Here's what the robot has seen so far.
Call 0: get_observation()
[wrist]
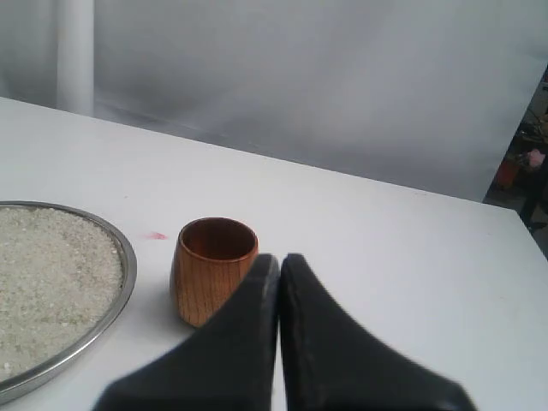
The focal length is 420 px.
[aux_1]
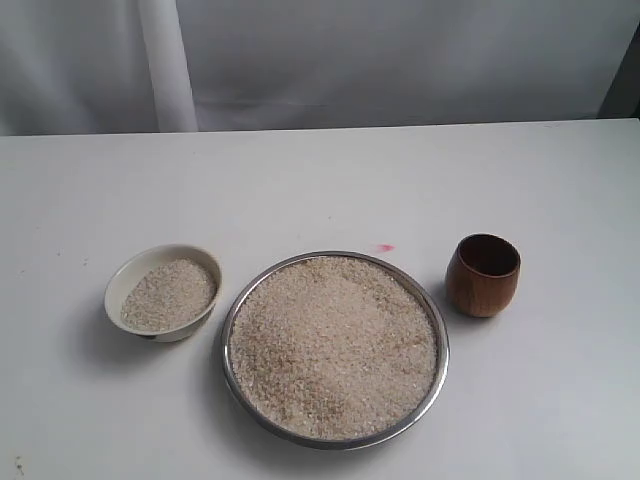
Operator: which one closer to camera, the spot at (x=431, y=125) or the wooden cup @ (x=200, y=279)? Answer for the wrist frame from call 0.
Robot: The wooden cup @ (x=200, y=279) is in front.
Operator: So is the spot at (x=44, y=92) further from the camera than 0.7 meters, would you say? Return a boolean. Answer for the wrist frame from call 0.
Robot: true
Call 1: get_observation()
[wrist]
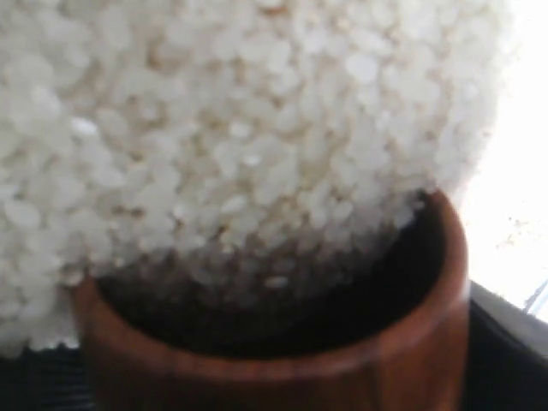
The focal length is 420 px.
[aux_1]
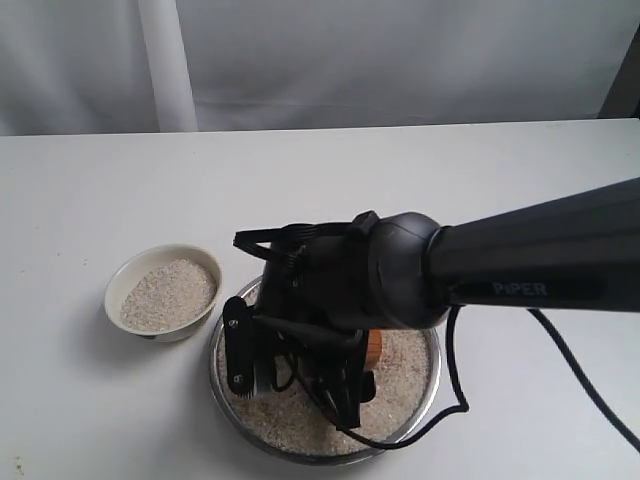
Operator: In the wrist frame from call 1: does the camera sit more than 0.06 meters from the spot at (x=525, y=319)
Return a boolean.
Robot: true
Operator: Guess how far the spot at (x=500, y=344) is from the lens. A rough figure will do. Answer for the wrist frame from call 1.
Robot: It's about 0.08 meters away.
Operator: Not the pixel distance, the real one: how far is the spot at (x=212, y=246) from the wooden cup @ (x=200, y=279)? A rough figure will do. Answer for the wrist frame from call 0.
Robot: Straight line: 0.06 meters.
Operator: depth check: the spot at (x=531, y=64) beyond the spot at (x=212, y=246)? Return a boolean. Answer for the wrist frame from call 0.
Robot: true
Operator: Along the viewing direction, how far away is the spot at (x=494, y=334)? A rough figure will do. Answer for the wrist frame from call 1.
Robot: Estimated at 0.08 meters.
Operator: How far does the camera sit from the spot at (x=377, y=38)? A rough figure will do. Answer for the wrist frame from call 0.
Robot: 0.72 meters.
